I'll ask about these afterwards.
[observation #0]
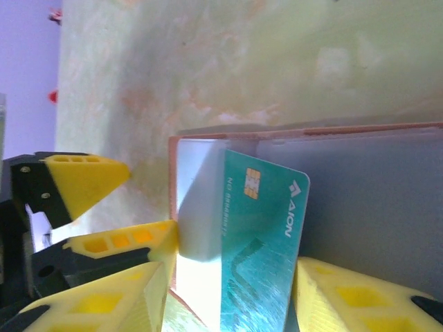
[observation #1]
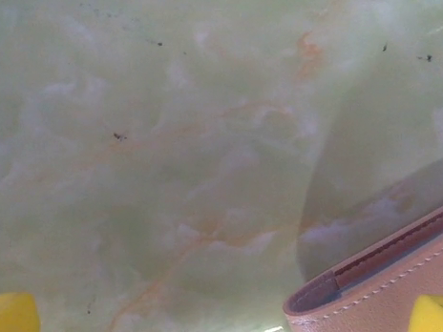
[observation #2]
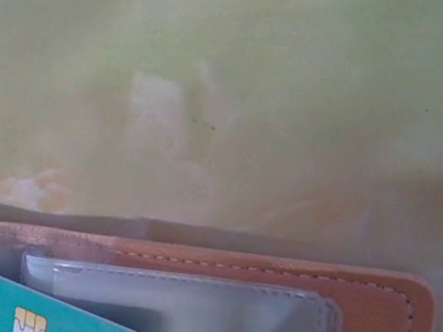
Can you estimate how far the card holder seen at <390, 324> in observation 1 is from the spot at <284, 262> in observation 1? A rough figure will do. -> 36 millimetres.
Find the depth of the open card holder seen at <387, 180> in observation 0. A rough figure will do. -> 84 millimetres.
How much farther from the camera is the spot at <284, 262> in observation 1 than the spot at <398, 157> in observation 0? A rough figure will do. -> 39 millimetres.
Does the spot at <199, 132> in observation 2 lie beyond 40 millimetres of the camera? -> Yep.
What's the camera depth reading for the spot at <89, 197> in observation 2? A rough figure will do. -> 108 millimetres.
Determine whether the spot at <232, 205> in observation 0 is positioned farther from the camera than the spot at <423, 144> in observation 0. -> Yep.
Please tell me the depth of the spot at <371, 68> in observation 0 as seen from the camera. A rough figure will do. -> 89 millimetres.
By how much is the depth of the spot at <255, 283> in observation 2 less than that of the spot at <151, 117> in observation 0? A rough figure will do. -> 118 millimetres.
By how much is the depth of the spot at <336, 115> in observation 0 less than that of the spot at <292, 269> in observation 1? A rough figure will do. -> 24 millimetres.
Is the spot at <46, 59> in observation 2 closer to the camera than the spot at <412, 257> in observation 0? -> Nope.
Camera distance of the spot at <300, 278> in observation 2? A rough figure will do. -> 91 millimetres.
